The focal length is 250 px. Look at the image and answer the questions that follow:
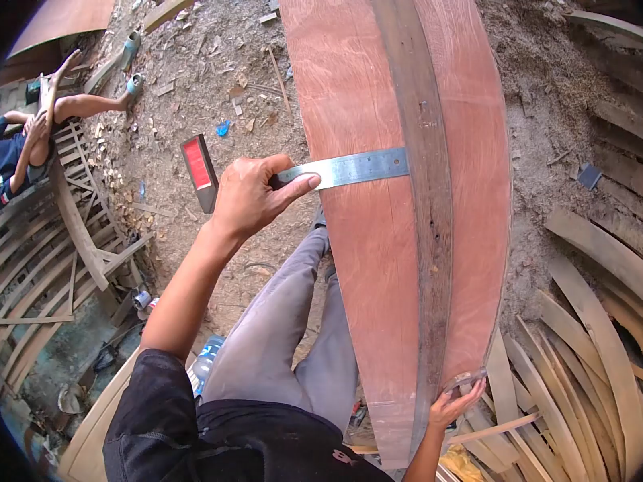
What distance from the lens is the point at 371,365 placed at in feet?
1.420

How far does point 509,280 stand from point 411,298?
3.915ft

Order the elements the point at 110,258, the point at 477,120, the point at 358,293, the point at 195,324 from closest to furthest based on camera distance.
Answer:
1. the point at 477,120
2. the point at 195,324
3. the point at 358,293
4. the point at 110,258

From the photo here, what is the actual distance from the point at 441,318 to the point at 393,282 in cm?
10.7

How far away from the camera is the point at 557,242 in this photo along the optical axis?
2.868 feet

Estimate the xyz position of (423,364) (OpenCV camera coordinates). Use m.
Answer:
(0.192, 0.238, 0.401)

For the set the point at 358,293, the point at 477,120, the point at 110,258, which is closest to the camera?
the point at 477,120

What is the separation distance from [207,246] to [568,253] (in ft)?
4.919

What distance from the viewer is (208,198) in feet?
1.100

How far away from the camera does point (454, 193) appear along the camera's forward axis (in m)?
0.286

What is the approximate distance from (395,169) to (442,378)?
44.8cm

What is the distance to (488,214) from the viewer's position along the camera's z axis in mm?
288

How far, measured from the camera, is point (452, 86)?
0.230 metres

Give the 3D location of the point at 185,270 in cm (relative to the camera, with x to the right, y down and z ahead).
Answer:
(-17.3, 3.7, 27.9)

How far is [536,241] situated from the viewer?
38.98 inches

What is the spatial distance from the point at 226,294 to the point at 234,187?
54.57 inches

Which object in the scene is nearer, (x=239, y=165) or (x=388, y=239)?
(x=239, y=165)

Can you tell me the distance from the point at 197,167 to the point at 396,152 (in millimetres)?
276

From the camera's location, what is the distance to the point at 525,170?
2.814 feet

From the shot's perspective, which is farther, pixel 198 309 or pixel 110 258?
pixel 110 258

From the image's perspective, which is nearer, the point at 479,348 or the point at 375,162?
the point at 375,162

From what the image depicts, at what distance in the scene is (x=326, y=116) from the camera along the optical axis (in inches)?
10.70

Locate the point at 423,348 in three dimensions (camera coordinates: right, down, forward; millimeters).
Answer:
(180, 192, 383)
